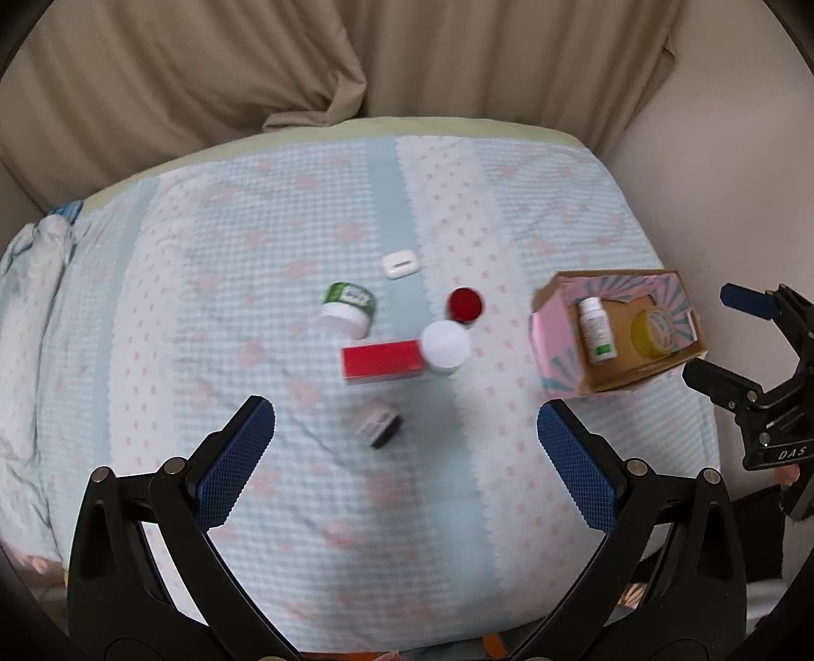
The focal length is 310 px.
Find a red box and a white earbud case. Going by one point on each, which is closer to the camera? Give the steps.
Red box: at (382, 360), depth: about 39.2 cm
White earbud case: at (401, 265), depth: about 47.5 cm
Comparison: 39.2 < 47.5
Closer to the camera: red box
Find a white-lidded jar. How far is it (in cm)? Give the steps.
Pixel: (446, 346)
Edge pixels: (442, 320), (449, 373)
Span in pixels = sqrt((449 - 442)^2 + (373 - 320)^2) = 53 px
True span: about 7.1 cm
Depth = focal length * true span / span in pixels = 310 * 7.1 / 53 = 41.5 cm
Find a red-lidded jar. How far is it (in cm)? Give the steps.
Pixel: (464, 304)
Edge pixels: (448, 298), (482, 312)
Span in pixels = sqrt((482 - 448)^2 + (312 - 298)^2) = 37 px
True span: about 5.4 cm
Depth = focal length * true span / span in pixels = 310 * 5.4 / 37 = 45.2 cm
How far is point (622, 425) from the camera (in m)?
0.394
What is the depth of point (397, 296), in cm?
46.2
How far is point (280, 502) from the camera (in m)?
0.324
